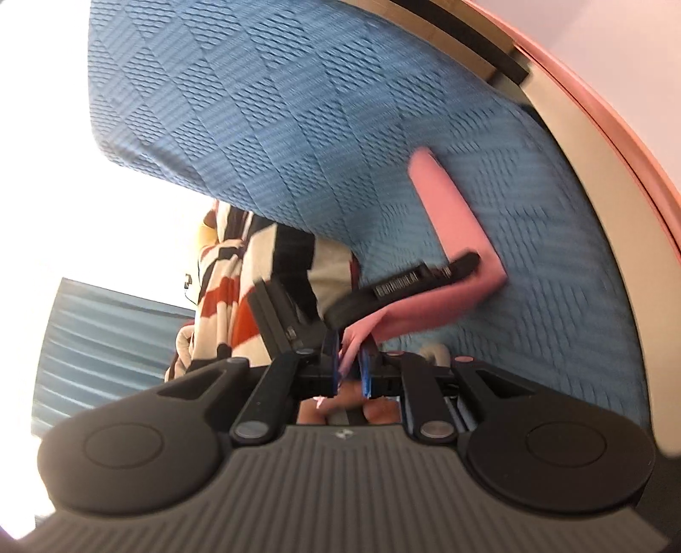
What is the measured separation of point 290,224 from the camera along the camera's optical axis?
0.491 metres

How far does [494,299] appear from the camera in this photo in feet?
0.859

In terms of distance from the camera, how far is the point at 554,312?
202 mm

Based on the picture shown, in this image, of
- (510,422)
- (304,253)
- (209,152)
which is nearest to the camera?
(510,422)

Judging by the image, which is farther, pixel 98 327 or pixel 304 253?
pixel 98 327

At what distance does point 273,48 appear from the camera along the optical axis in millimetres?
275

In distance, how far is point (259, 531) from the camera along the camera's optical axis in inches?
1.27

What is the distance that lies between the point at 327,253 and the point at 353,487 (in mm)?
488

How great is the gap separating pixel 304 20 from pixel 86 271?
2.939 m

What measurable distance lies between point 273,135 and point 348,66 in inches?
5.22

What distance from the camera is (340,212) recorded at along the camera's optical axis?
1.552 ft

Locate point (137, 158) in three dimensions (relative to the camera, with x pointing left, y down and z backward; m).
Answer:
(0.318, -0.164, -0.382)

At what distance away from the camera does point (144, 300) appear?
2345 mm

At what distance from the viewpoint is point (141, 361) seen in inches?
85.48

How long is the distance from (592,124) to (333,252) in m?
0.423

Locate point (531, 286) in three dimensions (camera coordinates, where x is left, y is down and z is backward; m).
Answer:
(-0.152, 0.016, -0.230)

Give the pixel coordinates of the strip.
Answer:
(447, 213)

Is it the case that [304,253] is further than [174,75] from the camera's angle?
Yes
